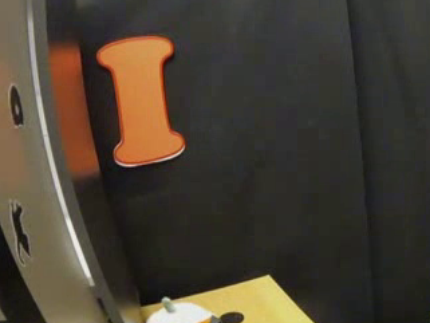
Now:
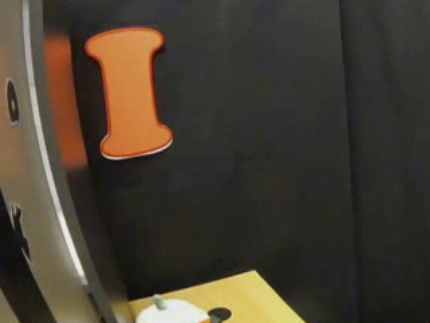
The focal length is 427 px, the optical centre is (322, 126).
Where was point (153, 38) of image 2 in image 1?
[163, 46]
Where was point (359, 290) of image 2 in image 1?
[375, 294]
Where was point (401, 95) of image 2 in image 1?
[411, 98]
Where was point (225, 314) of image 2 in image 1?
[238, 318]
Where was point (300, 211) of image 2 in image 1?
[314, 215]
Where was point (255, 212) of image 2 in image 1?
[268, 217]
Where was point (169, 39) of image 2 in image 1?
[179, 47]
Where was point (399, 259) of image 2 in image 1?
[414, 263]
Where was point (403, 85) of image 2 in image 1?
[414, 87]
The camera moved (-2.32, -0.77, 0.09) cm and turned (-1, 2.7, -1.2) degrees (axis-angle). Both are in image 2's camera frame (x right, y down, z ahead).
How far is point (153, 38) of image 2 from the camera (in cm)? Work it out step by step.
Same point in image 1: (163, 46)
Lens distortion: too large to triangulate
Depth ≈ 97.0 cm
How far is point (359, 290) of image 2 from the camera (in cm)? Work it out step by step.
Same point in image 1: (375, 294)
Lens distortion: too large to triangulate
Depth ≈ 137.3 cm
